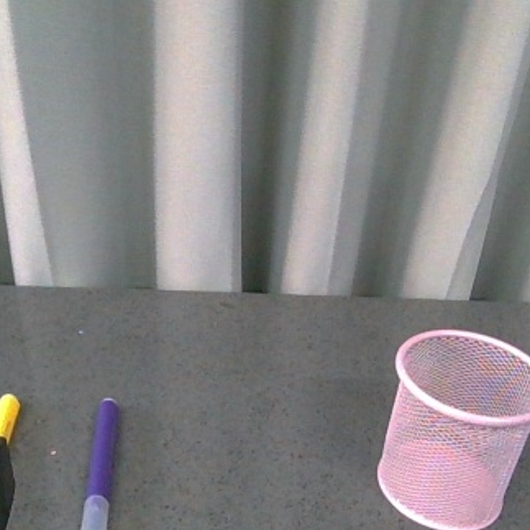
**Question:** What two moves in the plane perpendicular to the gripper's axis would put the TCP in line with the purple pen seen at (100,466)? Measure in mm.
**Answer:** 80 mm to the left, then 231 mm down

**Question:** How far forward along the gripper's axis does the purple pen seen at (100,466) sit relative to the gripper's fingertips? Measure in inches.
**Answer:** 10.0 in

